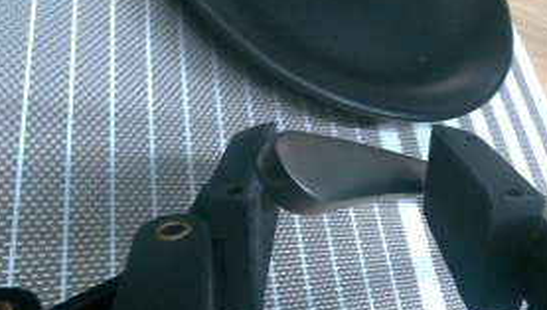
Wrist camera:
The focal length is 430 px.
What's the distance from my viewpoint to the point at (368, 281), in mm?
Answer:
Approximately 165 mm.
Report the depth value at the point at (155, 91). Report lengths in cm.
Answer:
Maybe 16.4 cm.
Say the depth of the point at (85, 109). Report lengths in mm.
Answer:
152 mm.
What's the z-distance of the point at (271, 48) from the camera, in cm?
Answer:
Somewhere near 16.6 cm.
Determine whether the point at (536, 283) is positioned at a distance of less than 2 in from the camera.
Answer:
no
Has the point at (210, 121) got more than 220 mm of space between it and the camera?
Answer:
no
